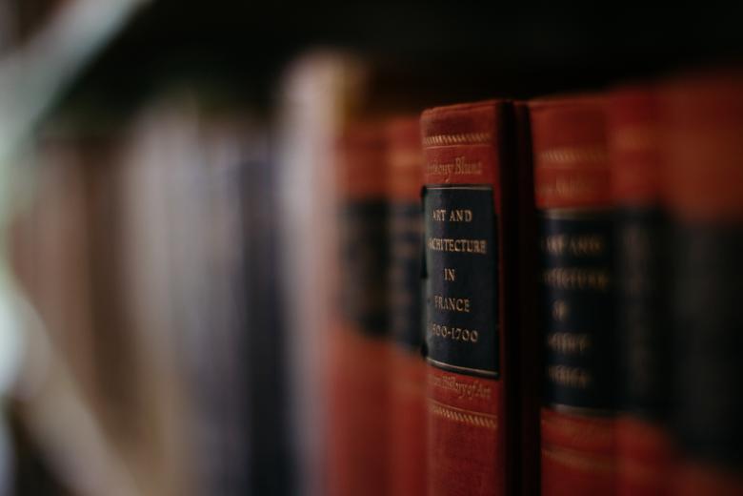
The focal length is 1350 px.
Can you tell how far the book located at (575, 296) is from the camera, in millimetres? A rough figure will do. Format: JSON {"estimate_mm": 524}
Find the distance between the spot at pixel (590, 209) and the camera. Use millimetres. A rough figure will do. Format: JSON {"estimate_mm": 522}
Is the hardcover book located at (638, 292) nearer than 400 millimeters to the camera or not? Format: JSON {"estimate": false}
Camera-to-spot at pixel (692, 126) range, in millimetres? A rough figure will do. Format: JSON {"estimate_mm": 480}
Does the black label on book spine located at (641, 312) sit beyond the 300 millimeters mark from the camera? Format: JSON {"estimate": true}
